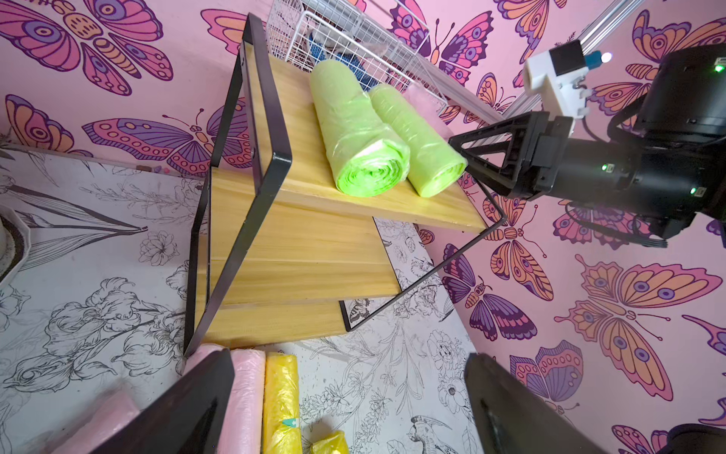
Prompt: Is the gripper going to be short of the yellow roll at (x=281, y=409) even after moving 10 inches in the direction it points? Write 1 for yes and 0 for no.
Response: 0

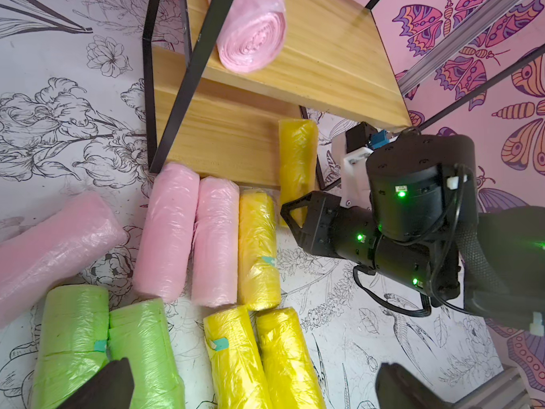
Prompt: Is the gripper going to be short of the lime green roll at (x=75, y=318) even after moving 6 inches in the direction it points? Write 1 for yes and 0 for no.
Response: 0

